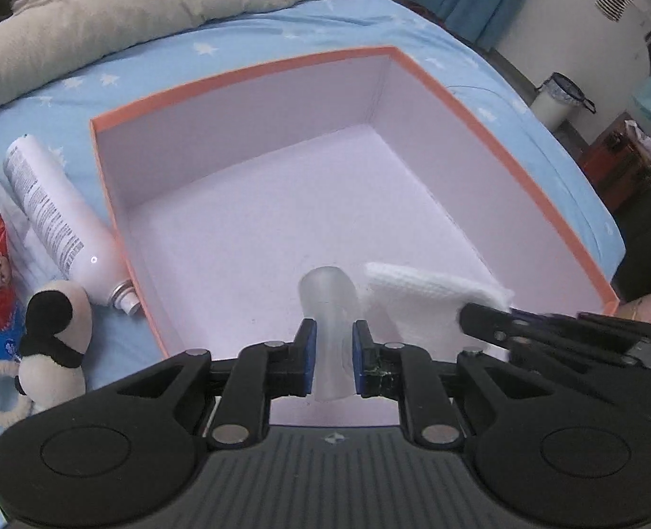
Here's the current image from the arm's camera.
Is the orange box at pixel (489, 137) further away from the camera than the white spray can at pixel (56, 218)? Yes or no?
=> yes
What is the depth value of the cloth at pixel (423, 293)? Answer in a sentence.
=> From the look of it, the cloth at pixel (423, 293) is 0.197 m from the camera.
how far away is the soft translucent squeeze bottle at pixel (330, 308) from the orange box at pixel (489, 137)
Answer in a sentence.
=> The distance from the orange box at pixel (489, 137) to the soft translucent squeeze bottle at pixel (330, 308) is 0.233 m.
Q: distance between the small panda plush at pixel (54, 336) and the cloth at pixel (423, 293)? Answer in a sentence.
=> The 3D distance between the small panda plush at pixel (54, 336) and the cloth at pixel (423, 293) comes to 0.249 m.
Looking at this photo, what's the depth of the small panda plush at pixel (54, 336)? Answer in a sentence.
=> The range from the camera to the small panda plush at pixel (54, 336) is 0.194 m.
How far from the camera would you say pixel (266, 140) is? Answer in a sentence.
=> The estimated depth of pixel (266, 140) from the camera is 0.344 m.
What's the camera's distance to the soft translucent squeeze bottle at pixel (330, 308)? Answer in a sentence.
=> From where the picture was taken, the soft translucent squeeze bottle at pixel (330, 308) is about 0.154 m away.
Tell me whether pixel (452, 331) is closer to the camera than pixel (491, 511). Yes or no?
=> no
